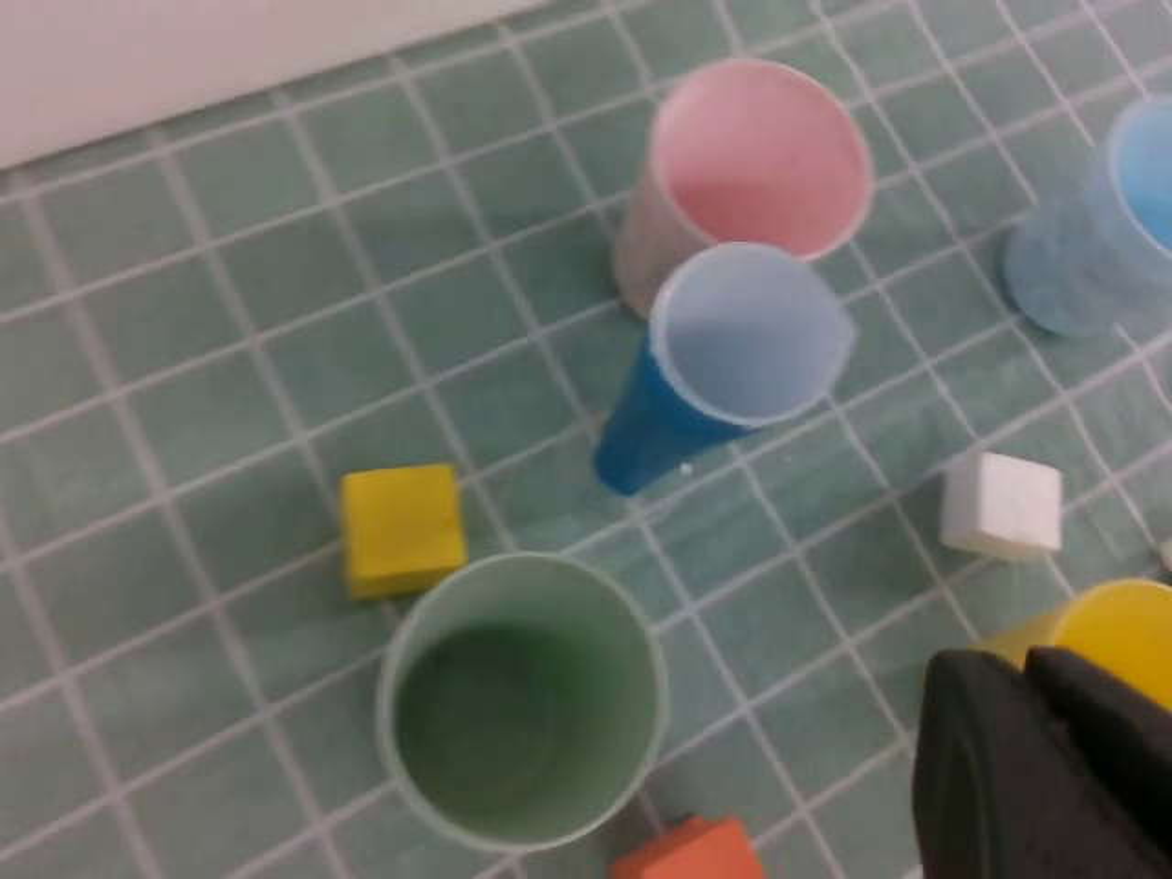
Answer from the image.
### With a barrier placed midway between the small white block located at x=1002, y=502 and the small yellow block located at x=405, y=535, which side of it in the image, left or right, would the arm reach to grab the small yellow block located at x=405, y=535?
Left

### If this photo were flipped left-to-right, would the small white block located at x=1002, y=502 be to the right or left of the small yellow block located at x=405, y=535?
Left

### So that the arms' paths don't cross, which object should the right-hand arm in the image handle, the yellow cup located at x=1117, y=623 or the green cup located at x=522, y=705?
The yellow cup

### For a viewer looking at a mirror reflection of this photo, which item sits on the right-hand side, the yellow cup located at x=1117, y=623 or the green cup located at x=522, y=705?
The green cup

